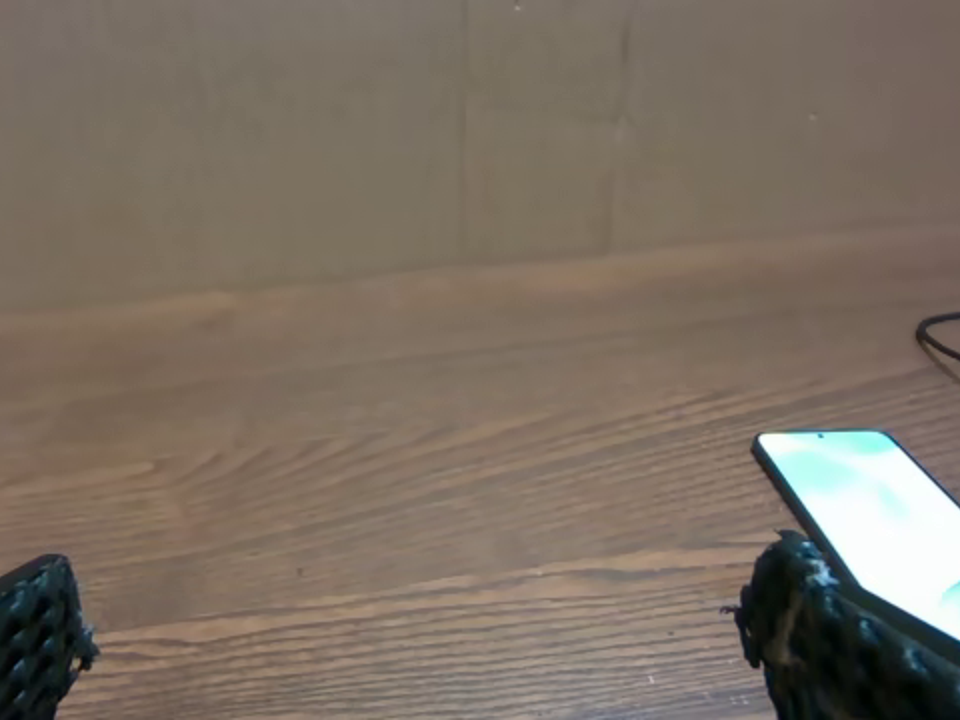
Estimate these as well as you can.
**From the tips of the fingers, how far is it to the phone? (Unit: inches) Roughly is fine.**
12

